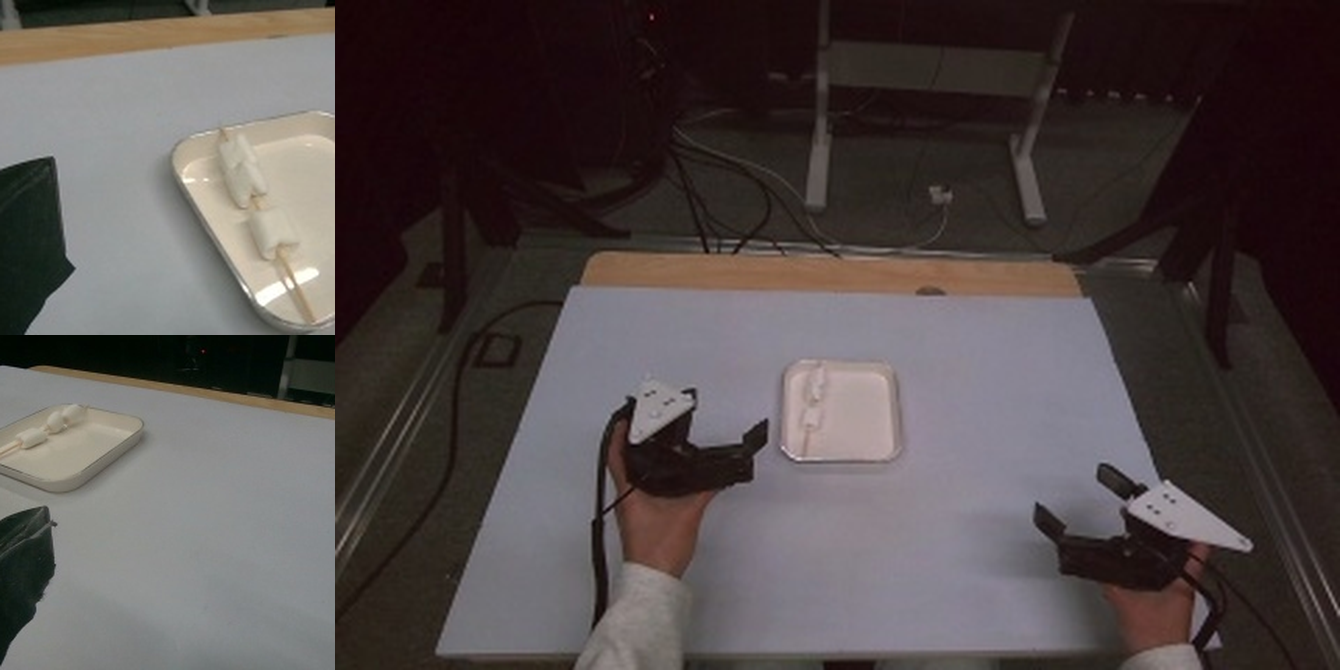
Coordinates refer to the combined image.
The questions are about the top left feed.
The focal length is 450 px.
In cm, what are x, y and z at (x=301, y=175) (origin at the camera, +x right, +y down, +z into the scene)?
(9.4, 0.6, 30.6)

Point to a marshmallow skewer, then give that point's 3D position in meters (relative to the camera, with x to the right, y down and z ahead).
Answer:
(253, 204), at (0.056, 0.024, 0.283)

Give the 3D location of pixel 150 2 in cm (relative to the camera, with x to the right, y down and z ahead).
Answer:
(-6.6, -71.6, 195.7)

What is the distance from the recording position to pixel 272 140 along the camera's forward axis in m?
0.329

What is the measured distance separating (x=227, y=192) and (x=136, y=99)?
0.385 ft

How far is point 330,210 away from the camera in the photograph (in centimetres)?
28.3

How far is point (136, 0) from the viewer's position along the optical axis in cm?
195.3

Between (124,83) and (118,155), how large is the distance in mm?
88

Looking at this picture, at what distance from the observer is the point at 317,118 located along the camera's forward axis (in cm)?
33.5

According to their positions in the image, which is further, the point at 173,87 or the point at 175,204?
the point at 173,87

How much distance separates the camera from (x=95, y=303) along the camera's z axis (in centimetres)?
23.1

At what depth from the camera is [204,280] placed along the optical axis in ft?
0.797

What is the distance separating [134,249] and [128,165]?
69mm

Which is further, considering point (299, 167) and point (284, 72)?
point (284, 72)

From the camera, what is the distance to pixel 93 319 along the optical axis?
22.5 centimetres

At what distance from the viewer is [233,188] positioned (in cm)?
28.5

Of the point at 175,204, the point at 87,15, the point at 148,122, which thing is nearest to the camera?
the point at 175,204

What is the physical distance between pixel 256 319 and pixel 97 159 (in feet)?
0.486
